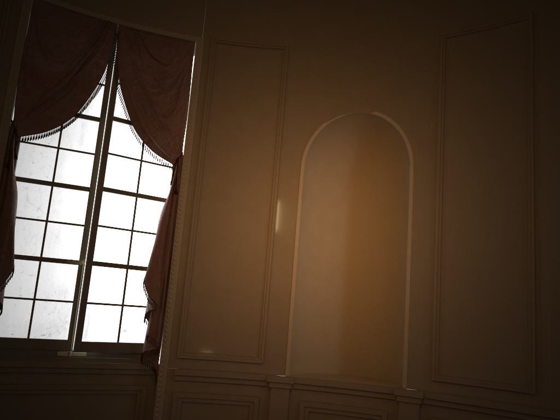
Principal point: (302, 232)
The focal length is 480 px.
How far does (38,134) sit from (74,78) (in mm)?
557

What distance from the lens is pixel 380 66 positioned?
4231mm

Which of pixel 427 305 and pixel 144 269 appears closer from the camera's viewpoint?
pixel 427 305

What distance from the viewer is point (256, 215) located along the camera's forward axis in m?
4.16

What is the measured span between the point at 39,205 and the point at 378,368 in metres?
3.12

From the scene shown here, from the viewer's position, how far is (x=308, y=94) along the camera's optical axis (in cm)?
432

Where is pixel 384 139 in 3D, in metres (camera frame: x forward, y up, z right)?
(4.37, 0.84, 0.74)

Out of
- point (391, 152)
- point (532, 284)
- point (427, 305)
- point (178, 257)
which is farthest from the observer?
point (391, 152)

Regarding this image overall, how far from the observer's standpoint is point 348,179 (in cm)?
457

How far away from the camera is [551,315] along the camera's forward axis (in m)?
3.28

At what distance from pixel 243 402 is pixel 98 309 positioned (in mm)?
1393

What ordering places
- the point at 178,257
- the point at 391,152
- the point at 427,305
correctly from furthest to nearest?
the point at 391,152 → the point at 178,257 → the point at 427,305

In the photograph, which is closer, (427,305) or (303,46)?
(427,305)

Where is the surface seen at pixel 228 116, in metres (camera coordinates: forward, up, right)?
(4.28, 1.02, -0.65)

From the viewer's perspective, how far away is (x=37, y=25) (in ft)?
12.6

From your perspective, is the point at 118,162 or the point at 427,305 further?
the point at 118,162

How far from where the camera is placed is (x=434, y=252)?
3.78 metres

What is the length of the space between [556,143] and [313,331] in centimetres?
242

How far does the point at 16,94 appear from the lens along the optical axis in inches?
147

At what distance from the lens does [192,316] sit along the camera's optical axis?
3.98 m

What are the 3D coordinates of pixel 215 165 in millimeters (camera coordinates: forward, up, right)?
(4203, 576, -756)

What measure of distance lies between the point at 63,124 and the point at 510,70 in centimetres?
355

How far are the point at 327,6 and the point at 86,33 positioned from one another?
2118mm
